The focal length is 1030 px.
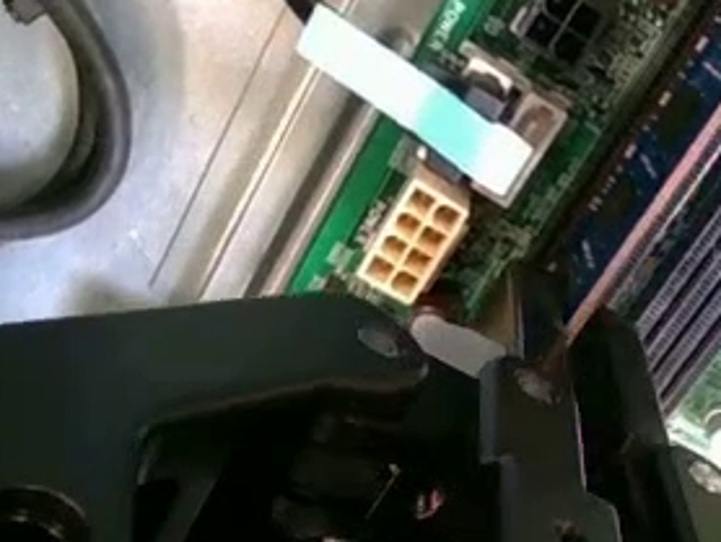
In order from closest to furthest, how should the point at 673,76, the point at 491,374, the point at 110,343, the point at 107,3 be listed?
the point at 110,343 < the point at 491,374 < the point at 673,76 < the point at 107,3

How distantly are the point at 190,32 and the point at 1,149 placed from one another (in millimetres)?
41

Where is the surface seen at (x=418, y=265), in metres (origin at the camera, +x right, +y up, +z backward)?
(0.009, 0.001, -0.162)

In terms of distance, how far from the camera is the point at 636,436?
122 millimetres

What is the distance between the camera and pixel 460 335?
13.8 centimetres

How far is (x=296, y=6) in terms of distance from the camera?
0.153 meters

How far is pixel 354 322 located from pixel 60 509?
0.151ft

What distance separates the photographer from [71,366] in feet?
0.288

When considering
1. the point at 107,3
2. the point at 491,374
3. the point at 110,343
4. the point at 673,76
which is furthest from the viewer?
the point at 107,3

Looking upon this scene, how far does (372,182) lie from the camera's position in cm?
16.9

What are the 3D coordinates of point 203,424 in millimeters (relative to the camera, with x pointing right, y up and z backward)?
(-13, -13, -90)

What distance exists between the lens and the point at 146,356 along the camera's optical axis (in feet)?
0.305

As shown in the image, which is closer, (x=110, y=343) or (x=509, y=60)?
(x=110, y=343)

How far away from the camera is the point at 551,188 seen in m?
0.164

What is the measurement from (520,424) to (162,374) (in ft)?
0.132

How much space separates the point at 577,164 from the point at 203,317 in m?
0.080

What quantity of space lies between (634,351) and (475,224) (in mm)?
38

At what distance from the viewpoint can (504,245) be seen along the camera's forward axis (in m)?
0.169

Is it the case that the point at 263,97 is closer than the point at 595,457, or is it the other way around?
the point at 595,457

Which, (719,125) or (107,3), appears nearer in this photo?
(719,125)

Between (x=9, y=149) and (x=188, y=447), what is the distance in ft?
0.383

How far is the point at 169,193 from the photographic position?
189mm

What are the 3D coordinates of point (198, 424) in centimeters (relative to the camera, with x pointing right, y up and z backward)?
(-1.4, -1.3, -8.9)
